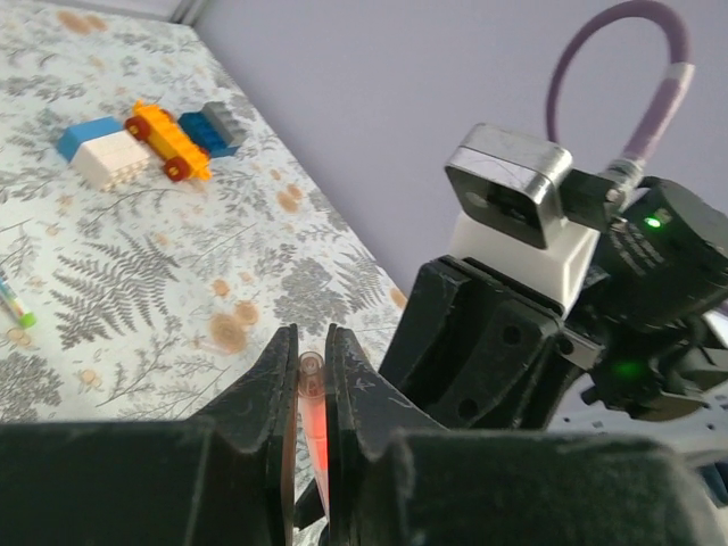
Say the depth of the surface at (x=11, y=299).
34.3 cm.
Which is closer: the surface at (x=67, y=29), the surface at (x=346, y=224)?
The surface at (x=67, y=29).
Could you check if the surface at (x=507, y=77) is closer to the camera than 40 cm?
No.
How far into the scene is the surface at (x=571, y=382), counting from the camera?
20.8 cm.
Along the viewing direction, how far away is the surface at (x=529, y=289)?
20.9 cm.
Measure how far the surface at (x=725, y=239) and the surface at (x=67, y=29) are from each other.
69.3 cm.
